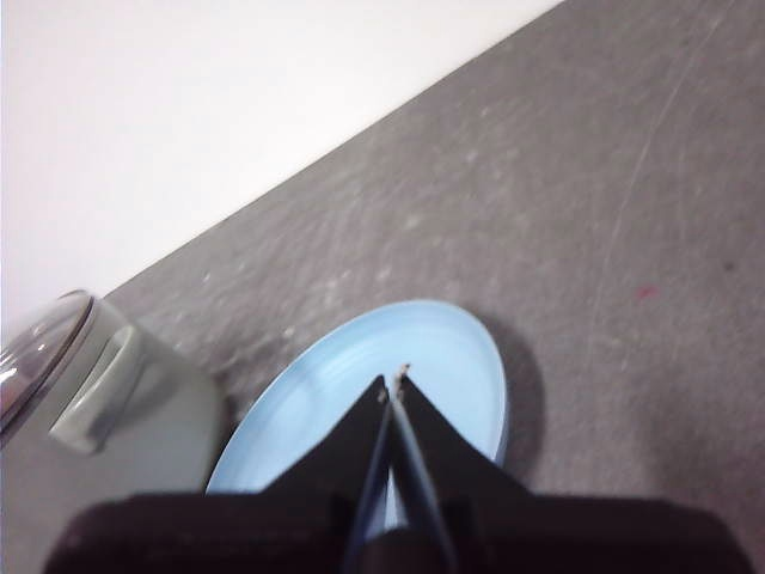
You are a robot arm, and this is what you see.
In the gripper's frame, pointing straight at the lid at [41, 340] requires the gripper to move down.
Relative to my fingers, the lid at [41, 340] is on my left.
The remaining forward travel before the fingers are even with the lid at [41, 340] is 262 mm.
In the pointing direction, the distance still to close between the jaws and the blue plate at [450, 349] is 164 mm.
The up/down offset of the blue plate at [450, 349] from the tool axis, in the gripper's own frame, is 76 mm down.
